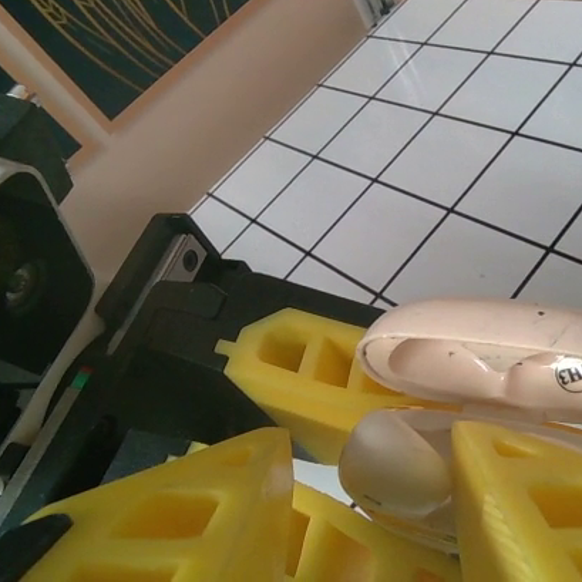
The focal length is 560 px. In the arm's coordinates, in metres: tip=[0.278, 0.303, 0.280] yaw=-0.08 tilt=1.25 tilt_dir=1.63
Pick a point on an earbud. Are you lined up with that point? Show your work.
Earbud: pixel (393, 474)
Spot straight below the gripper: (372, 453)
Error right in the picture ≈ 0.003 m
Error up in the picture ≈ -0.005 m
Picture right, in the arm's axes = (cos(yaw), sin(yaw)) = (cos(-0.08), sin(-0.08)) = (0.997, -0.080)
Picture up, in the arm's axes = (-sin(yaw), cos(yaw)) = (0.080, 0.997)
Move = error right * picture right + error up * picture up = 0.003 * (0.997, -0.080) + (-0.005) * (0.080, 0.997) = (0.003, -0.005) m
Target = tip + move = (0.278, 0.303) + (0.003, -0.005) = (0.281, 0.298) m
Length of the move = sqrt(0.003^2 + (-0.005)^2) = 0.006 m
Lined up (within 0.02 m)? 0.006 < 0.02, so yes
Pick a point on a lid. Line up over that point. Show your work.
Lid: pixel (500, 357)
Spot straight below the gripper: (372, 453)
Error right in the picture ≈ 0.023 m
Error up in the picture ≈ 0.014 m
Picture right, in the arm's axes = (cos(yaw), sin(yaw)) = (cos(-0.08), sin(-0.08)) = (0.997, -0.080)
Picture up, in the arm's axes = (-sin(yaw), cos(yaw)) = (0.080, 0.997)
Move = error right * picture right + error up * picture up = 0.023 * (0.997, -0.080) + 0.014 * (0.080, 0.997) = (0.024, 0.012) m
Target = tip + move = (0.278, 0.303) + (0.024, 0.012) = (0.302, 0.315) m
Length of the move = sqrt(0.024^2 + 0.012^2) = 0.027 m
Lined up before moving (within 0.02 m)? 0.027 >= 0.02, so no
